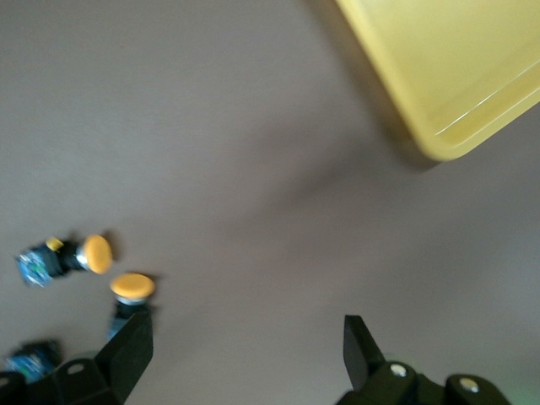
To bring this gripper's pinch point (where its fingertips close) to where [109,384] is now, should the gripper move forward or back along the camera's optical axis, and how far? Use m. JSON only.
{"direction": "back", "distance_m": 0.052}

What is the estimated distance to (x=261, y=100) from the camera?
1.077 feet

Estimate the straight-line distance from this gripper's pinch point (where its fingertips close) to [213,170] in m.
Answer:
0.206

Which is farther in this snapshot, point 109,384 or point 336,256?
point 336,256

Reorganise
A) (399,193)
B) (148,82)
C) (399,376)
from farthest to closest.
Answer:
(399,193) > (148,82) > (399,376)

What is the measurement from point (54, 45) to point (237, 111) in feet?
0.578

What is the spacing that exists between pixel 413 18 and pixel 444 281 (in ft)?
0.988

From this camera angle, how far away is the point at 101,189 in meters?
0.333

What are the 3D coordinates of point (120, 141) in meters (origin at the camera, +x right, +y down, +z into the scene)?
(-0.151, -0.062, 0.323)

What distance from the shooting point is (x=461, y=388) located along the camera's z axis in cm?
9.4

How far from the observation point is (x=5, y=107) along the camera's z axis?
304 mm

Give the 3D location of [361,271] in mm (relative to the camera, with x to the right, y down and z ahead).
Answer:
(106, 80, 386)

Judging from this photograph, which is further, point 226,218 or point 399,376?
point 226,218

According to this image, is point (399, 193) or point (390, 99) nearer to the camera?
point (390, 99)

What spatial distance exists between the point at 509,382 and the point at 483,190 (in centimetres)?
28.8

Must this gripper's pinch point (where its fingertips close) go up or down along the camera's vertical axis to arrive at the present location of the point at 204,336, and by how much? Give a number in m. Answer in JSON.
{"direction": "down", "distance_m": 0.097}

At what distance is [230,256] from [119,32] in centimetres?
24.6

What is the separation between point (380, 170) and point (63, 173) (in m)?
0.329

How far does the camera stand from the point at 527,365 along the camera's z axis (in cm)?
44.7

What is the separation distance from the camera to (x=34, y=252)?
0.314 metres

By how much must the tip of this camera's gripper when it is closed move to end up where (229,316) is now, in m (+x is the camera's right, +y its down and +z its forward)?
(-0.039, 0.073, 0.219)

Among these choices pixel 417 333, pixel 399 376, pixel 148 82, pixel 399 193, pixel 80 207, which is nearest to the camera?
pixel 399 376

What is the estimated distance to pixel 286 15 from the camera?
311mm

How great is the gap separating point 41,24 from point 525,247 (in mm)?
575

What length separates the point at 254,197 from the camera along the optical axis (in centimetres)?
35.1

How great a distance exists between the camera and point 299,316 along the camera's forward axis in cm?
39.2

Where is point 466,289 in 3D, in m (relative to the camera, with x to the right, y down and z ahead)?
(0.244, 0.108, 0.407)
